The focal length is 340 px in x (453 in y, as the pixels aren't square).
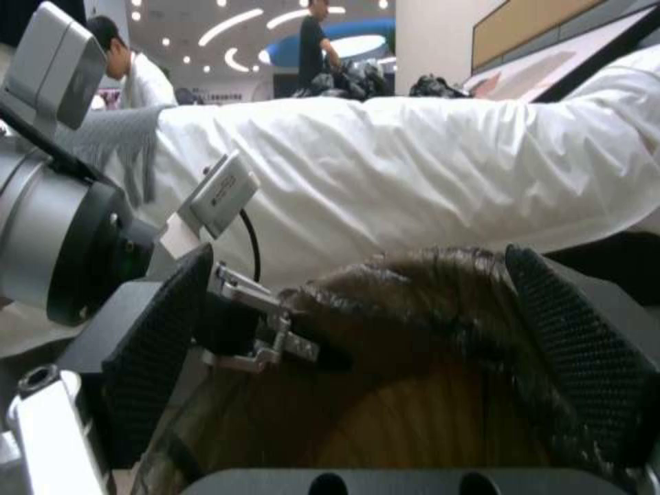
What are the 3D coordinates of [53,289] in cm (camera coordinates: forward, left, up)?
(17.2, 14.3, -1.6)

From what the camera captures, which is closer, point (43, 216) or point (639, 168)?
point (43, 216)

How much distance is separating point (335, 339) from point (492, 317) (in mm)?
101

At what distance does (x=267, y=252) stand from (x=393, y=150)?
264 millimetres

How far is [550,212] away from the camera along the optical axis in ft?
2.05

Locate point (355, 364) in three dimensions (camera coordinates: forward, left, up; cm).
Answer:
(24.1, -1.8, -6.3)

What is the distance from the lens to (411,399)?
241 millimetres

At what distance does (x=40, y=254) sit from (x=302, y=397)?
0.546 feet

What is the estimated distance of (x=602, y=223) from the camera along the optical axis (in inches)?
24.95

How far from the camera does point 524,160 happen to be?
611 mm

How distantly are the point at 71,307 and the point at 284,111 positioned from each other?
0.47 meters

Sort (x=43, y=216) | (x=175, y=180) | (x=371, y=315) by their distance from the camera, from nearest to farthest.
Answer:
(x=43, y=216)
(x=371, y=315)
(x=175, y=180)

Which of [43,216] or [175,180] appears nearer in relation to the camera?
[43,216]

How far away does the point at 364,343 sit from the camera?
0.23 meters

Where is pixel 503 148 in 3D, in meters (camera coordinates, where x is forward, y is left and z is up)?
(0.606, -0.318, 0.136)

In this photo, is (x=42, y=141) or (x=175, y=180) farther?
(x=175, y=180)

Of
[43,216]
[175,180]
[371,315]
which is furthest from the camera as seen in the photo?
[175,180]

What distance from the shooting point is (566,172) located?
0.62 m

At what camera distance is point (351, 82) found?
120.7cm

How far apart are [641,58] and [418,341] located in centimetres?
79.6

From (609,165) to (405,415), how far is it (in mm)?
638

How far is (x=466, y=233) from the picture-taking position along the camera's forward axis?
620 mm

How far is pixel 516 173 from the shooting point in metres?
0.61
